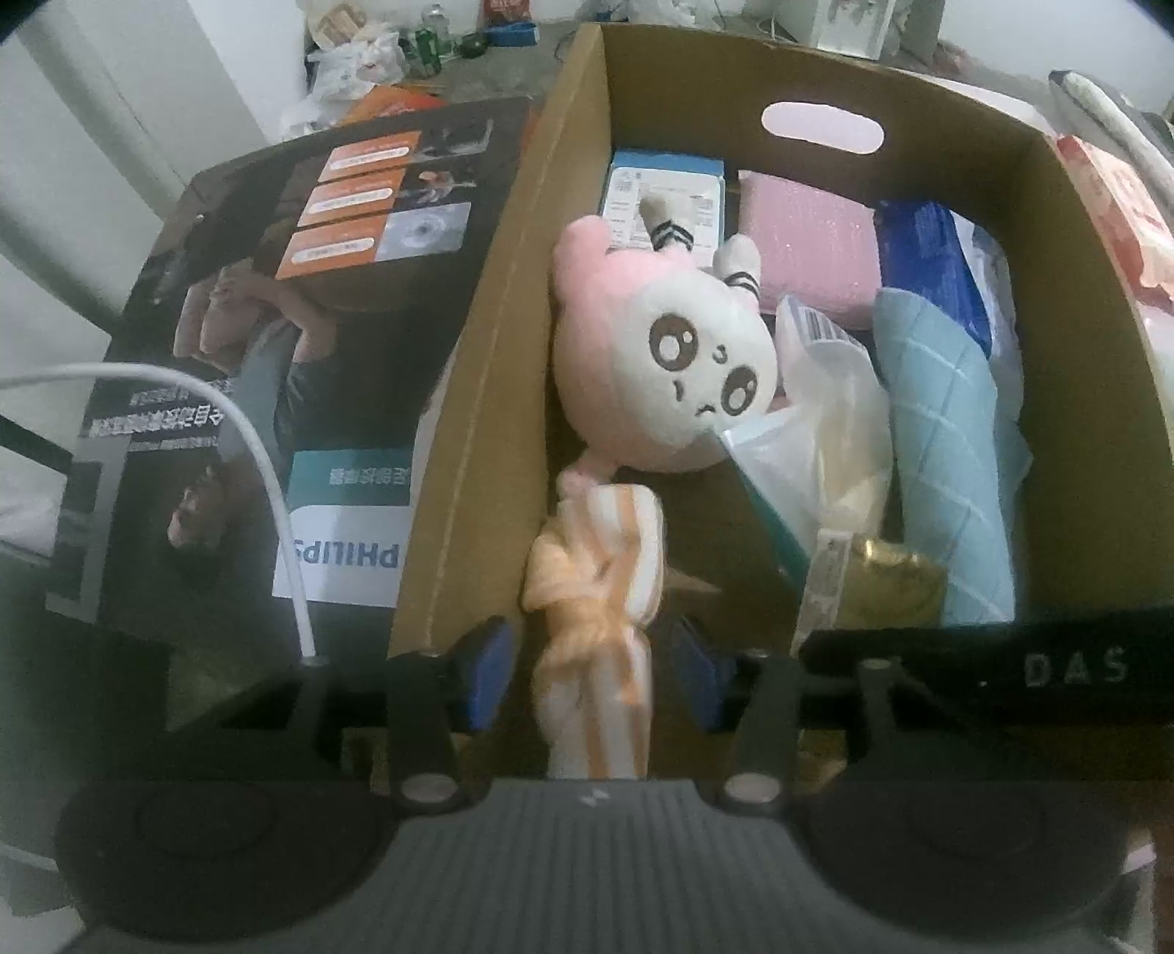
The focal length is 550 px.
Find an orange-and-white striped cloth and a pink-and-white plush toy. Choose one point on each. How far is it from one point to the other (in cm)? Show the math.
Orange-and-white striped cloth: at (596, 558), depth ~ 19.9 cm
Pink-and-white plush toy: at (662, 359), depth ~ 19.2 cm
Difference across the image ~ 7.5 cm
Depth difference = 19.9 - 19.2 = 0.7 cm
Total distance = sqrt(difference across the image**2 + depth difference**2) = sqrt(7.5**2 + 0.7**2) = 7.5 cm
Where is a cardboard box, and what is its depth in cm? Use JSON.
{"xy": [633, 87], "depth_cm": 25.2}
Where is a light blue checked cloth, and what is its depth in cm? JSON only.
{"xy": [963, 461], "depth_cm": 19.9}
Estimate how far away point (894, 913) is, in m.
0.04
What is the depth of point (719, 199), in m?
0.28
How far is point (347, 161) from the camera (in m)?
0.42
